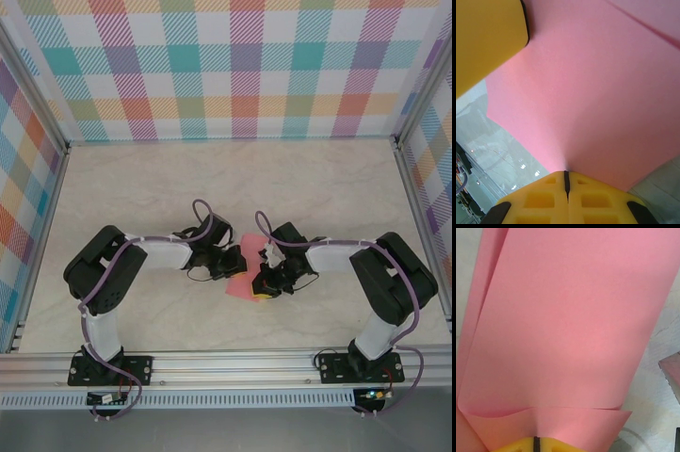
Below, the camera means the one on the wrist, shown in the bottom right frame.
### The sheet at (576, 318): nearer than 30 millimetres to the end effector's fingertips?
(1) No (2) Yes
(1) No

